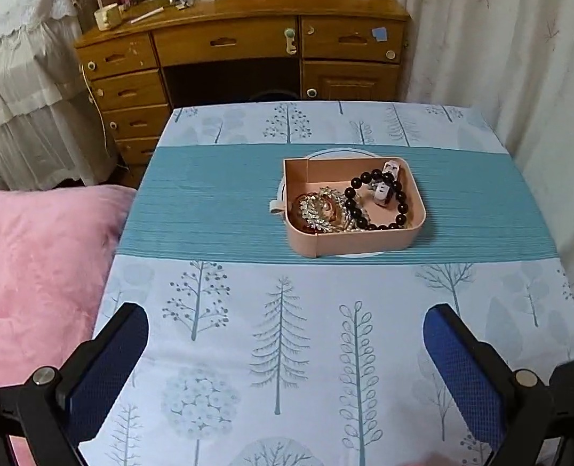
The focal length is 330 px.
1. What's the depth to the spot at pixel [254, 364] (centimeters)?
33.2 centimeters
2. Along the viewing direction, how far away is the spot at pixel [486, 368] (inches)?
2.8 inches
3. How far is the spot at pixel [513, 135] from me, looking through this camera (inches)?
19.8 inches
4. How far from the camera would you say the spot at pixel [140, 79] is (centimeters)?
101.2 centimeters
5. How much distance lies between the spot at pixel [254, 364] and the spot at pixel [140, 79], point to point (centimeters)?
109.2 centimeters
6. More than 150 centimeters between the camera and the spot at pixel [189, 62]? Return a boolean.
False
